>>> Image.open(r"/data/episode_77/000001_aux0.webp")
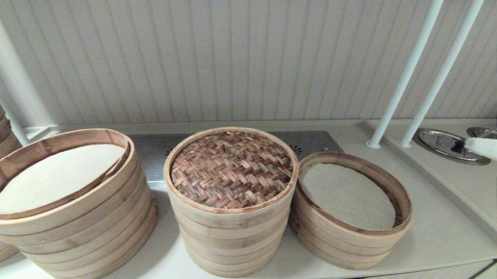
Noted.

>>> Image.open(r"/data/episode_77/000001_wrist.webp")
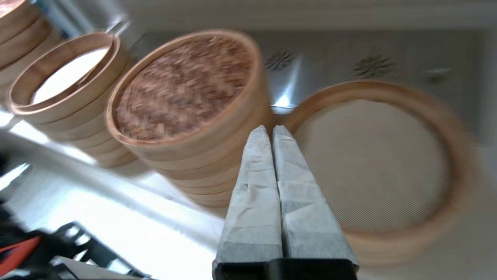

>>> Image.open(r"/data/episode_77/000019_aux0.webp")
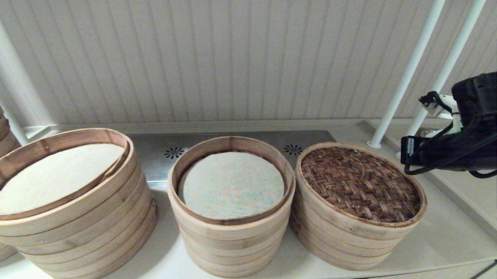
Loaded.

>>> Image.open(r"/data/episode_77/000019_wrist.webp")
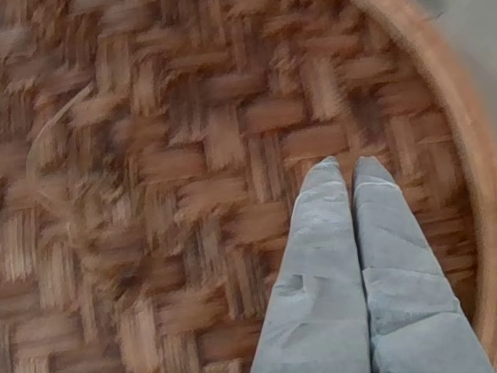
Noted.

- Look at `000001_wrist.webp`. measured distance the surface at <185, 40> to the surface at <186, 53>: 3 cm.
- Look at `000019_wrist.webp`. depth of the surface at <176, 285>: 17 cm.
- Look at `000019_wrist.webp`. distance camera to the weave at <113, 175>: 18 cm.
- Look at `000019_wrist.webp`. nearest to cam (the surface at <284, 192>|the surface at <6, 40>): The surface at <284, 192>.
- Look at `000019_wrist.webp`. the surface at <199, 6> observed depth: 19 cm.
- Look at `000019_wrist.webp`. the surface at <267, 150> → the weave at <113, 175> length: 5 cm.
